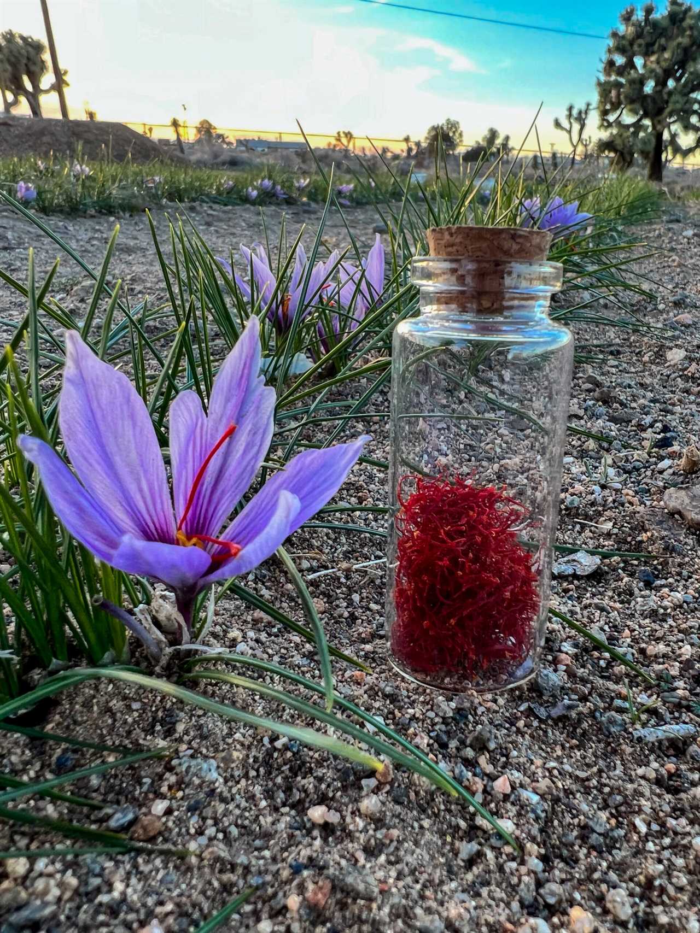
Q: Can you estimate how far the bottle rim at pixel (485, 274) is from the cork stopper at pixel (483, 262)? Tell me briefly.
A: Looks like 0.002 m.
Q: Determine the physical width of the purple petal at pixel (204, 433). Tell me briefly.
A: Maybe 0.015 m.
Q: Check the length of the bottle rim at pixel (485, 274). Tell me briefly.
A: It's about 0.026 m long.
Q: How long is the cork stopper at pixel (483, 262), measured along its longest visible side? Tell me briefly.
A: Looks like 0.022 m.
